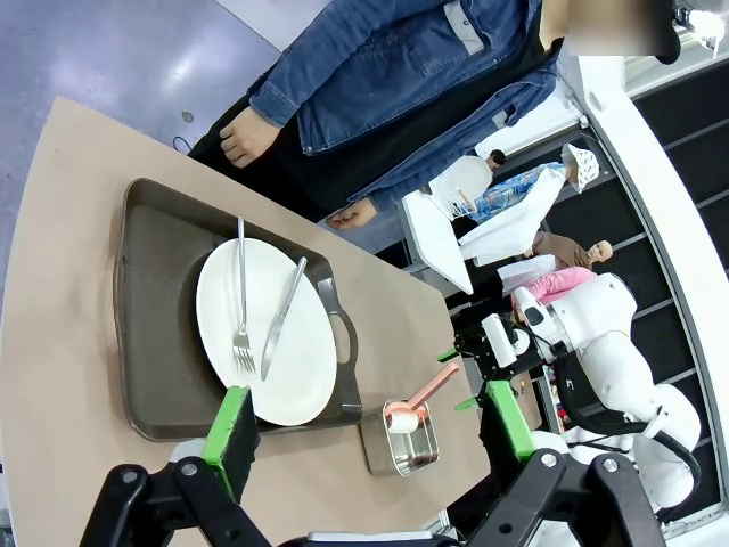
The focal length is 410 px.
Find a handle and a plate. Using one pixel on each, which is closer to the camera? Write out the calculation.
Handle: pixel (451, 367), depth ≈ 67.5 cm
Plate: pixel (294, 393), depth ≈ 52.2 cm
Comparison: 52.2 < 67.5
Closer: plate
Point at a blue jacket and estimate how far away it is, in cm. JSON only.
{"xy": [370, 59], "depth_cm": 58.0}
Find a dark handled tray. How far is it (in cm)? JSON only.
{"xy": [173, 390], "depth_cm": 38.4}
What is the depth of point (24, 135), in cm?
100.0
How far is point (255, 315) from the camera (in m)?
0.522
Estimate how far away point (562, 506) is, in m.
0.093
